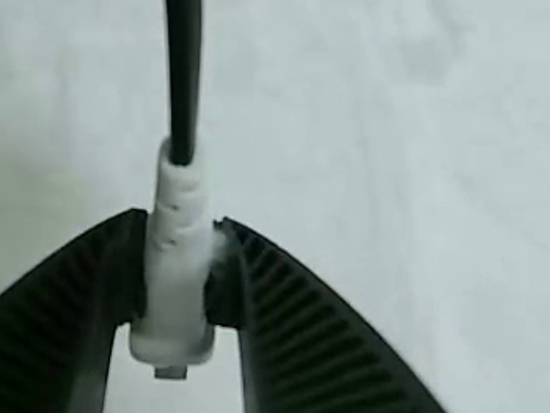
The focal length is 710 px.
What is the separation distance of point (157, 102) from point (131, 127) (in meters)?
0.010

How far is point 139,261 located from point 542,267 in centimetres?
12.4

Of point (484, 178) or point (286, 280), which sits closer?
point (286, 280)

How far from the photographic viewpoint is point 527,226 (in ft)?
0.665

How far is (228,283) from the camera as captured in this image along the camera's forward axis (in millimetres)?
123

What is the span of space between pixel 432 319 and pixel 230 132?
2.93 inches

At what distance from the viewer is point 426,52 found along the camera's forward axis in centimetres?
20.2

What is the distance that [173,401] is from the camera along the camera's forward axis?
19.0 centimetres

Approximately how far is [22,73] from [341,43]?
0.295 ft

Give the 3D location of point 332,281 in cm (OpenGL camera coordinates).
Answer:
(1.5, -2.0, -19.6)

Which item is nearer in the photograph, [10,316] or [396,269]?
[10,316]

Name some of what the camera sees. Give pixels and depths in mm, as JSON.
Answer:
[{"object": "white plug", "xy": [173, 311], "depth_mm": 126}]

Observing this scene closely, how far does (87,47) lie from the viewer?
192mm

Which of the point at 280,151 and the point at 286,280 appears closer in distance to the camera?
the point at 286,280

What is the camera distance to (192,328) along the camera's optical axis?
12.8 centimetres

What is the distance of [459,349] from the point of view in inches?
7.83

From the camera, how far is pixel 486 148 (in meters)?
0.203

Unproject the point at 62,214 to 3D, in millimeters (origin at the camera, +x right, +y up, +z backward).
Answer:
(-58, -2, -189)
